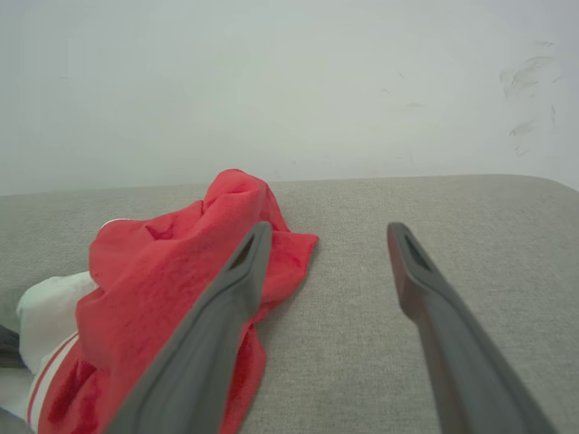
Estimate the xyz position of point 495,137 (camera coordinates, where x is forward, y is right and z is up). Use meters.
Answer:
(0.509, 0.390, 0.152)

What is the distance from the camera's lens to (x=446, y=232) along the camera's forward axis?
11.09 inches

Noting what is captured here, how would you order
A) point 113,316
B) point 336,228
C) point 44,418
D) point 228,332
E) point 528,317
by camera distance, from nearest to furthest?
point 228,332 → point 113,316 → point 44,418 → point 528,317 → point 336,228

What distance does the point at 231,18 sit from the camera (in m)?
0.49

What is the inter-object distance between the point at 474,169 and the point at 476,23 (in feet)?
0.85

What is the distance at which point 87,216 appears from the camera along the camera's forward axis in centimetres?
40.4

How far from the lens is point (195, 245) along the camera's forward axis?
0.17m

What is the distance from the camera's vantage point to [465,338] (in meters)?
0.06

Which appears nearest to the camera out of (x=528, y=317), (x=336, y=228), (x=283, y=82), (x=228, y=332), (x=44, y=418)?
(x=228, y=332)

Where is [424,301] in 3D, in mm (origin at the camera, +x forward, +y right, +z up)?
(73, 35, -22)

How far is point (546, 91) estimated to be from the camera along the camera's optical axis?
1.490ft

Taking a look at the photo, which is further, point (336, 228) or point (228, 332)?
point (336, 228)

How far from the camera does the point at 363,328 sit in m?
0.20

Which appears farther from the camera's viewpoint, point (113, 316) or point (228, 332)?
point (113, 316)

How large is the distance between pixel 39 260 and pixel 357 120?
491 mm

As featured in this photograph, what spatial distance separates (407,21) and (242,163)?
1.275ft

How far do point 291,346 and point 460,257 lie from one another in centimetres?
16.9

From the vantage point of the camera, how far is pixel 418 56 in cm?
46.6

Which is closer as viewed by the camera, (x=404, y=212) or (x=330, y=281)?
(x=330, y=281)

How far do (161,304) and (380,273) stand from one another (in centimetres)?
16.8

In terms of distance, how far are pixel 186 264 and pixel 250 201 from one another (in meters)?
0.07

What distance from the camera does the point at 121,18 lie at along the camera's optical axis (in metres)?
0.51

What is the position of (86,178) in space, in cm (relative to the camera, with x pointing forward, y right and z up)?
(69.3, -44.5, 8.5)
